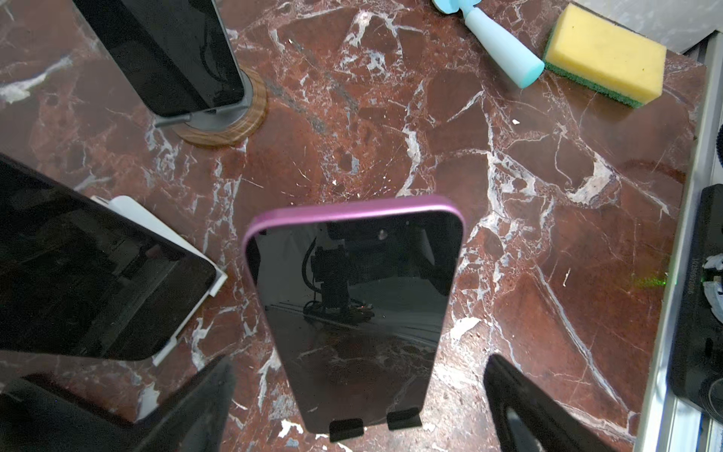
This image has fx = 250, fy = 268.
- line length the point at x=334, y=368 to the point at x=341, y=406 (mm): 38
- lens-to-black phone stand at x=347, y=428 distance (mm): 153
- the point at x=334, y=368 distance to camera (mm): 115
- lens-to-point at x=164, y=289 distance (mm): 163
- nearer of the point at x=341, y=406 and the point at x=248, y=316: point at x=341, y=406
- foreground pick, the point at x=511, y=343 vs the point at x=182, y=415: point at x=182, y=415
- distance camera to the point at x=546, y=87 (mm): 279
